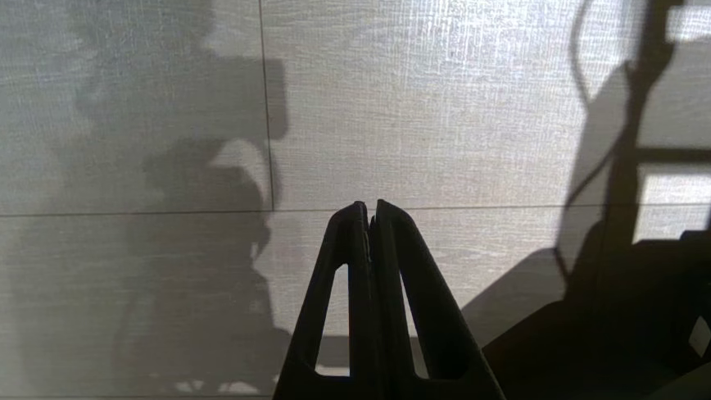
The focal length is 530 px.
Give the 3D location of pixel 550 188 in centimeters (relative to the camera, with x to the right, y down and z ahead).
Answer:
(16.0, -0.9, 45.0)

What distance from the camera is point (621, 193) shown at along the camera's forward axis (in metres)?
0.453

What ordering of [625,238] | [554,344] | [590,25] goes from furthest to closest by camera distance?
1. [554,344]
2. [625,238]
3. [590,25]

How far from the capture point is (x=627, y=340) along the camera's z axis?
0.502 m

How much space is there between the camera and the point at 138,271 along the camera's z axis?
1.518 feet

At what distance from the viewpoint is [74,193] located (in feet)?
1.433

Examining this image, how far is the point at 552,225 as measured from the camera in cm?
46.1

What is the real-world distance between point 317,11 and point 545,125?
7.73 inches

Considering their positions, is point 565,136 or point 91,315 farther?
point 91,315

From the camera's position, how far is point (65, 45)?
0.398 m

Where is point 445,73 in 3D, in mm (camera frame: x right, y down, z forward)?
(67, -95, 416)

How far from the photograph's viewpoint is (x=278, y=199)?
1.457 feet

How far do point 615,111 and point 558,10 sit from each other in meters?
0.092

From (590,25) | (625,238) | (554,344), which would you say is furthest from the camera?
(554,344)

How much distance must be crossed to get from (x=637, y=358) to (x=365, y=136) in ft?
1.103

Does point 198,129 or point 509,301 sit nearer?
point 198,129

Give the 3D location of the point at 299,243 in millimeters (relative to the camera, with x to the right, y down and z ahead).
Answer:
(-48, 38, 458)

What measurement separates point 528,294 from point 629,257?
0.090 m

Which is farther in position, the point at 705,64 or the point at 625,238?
the point at 625,238

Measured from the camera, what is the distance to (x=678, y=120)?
0.434 meters

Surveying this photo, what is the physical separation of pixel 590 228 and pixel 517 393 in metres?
0.176

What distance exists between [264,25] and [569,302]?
13.88 inches

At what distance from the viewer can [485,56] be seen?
0.413m
